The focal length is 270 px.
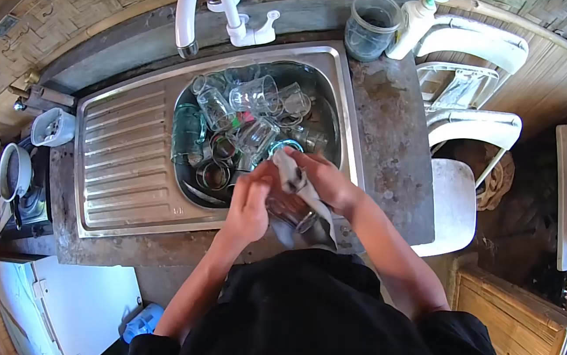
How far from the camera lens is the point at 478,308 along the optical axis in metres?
0.925

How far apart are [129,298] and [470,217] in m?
1.781

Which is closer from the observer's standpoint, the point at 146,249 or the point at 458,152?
the point at 146,249

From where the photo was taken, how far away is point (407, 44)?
0.464 m

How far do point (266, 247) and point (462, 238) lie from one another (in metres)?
0.848

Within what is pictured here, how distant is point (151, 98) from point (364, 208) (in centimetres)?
54.4

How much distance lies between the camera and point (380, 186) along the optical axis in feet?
1.767

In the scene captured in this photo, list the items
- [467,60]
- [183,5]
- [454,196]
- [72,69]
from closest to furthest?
[183,5] → [72,69] → [467,60] → [454,196]

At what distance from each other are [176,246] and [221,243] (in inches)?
10.54

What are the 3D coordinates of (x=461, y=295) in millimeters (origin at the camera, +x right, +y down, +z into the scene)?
(971, 619, 1121)

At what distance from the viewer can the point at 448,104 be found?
79.1 centimetres

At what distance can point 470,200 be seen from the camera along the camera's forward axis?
0.910 meters

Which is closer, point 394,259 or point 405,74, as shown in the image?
point 394,259

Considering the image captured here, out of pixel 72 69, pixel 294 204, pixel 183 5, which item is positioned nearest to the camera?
pixel 183 5

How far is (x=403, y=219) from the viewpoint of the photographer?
1.748 feet

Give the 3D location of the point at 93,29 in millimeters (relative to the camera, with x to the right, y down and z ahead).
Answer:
(-456, -369, 456)

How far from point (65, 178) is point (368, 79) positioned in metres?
0.843

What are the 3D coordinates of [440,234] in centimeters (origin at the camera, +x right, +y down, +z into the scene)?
(62.9, 21.5, 92.8)

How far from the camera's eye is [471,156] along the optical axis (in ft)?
3.641

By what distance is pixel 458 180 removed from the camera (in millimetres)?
938

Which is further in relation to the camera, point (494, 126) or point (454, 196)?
point (454, 196)

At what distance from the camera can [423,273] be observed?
338 millimetres

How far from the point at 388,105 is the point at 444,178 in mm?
612
